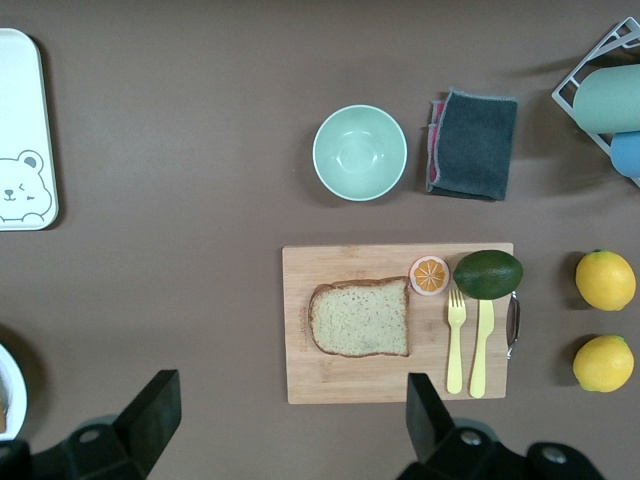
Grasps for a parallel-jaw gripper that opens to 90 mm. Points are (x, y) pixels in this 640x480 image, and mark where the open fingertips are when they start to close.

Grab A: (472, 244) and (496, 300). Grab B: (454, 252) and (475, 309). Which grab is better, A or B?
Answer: A

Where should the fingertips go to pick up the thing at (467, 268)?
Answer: [[458, 292], [513, 253]]

